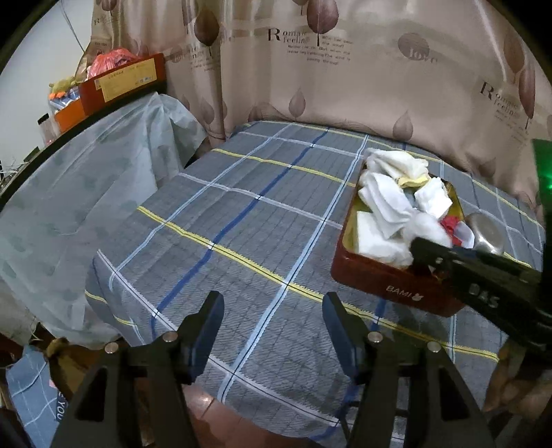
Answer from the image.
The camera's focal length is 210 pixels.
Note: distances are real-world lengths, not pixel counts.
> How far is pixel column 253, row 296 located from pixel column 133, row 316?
About 15.4 cm.
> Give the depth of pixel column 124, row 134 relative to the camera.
About 54.8 cm.
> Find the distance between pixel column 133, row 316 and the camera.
About 20.5 cm.
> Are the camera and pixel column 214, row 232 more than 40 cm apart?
No.
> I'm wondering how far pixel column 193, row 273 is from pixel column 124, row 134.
About 66.5 cm.
